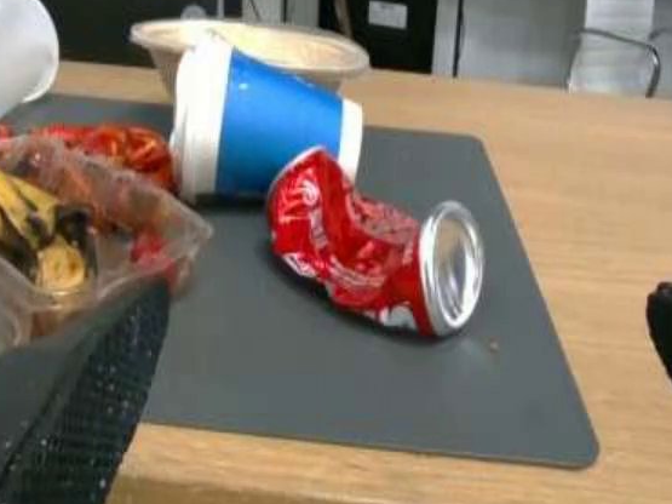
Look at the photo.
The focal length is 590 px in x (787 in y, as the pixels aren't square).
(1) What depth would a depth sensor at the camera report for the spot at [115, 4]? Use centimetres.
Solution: About 70.4 cm
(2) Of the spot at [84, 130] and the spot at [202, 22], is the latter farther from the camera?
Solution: Yes
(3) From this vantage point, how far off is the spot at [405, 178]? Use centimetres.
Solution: About 47.0 cm
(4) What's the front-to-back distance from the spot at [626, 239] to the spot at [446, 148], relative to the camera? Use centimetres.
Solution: About 14.4 cm
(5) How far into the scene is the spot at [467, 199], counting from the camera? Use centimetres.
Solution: About 43.9 cm
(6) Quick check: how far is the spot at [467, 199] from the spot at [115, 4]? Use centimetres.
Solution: About 48.4 cm
